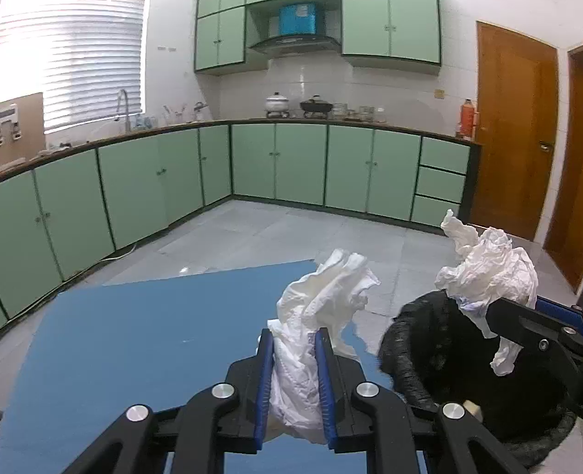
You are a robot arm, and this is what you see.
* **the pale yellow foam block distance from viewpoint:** not in this picture
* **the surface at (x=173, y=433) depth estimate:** 6.0 cm
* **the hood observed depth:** 200.2 cm
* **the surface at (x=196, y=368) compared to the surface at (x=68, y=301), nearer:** the surface at (x=196, y=368)
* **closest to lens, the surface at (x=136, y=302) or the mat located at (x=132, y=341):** the mat located at (x=132, y=341)
